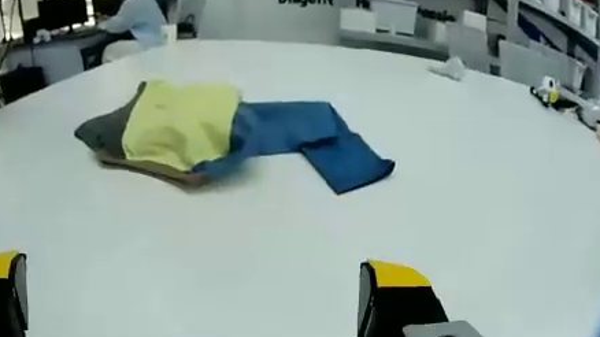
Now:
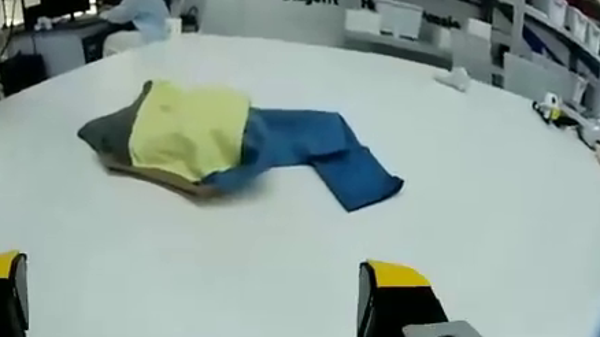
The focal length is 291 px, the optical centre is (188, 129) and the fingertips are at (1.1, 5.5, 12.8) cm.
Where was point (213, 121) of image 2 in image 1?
[203, 114]
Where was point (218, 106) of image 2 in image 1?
[208, 101]
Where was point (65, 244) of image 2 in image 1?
[59, 235]
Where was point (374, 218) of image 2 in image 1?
[365, 201]
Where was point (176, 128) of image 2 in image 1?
[167, 122]
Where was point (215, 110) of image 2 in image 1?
[206, 104]
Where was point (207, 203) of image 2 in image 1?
[197, 190]
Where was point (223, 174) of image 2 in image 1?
[213, 163]
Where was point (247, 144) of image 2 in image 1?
[235, 134]
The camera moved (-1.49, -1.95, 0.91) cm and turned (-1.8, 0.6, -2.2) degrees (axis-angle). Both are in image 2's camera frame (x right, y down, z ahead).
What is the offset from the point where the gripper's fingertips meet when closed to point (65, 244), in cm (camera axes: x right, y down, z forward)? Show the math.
Same point in image 1: (59, 235)
Lens distortion: too large to triangulate
Depth by eye ≈ 22.8 cm
Right of the camera ≈ -11.0 cm
Down from the camera ≈ 10.3 cm
From the fingertips = (right, down, depth) - fingertips = (-11.0, 10.3, 22.8) - (1.1, 5.5, 12.8) = (-12.1, 4.8, 10.0) cm
Would the fingertips close on that exact spot? no
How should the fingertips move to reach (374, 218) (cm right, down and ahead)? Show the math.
Same point in image 1: (365, 201)
Lens distortion: too large to triangulate
Depth by eye ≈ 23.1 cm
Right of the camera ≈ 18.1 cm
Down from the camera ≈ 8.7 cm
From the fingertips = (right, down, depth) - fingertips = (18.1, 8.7, 23.1) - (1.1, 5.5, 12.8) = (17.0, 3.2, 10.3) cm
Would the fingertips close on that exact spot? no
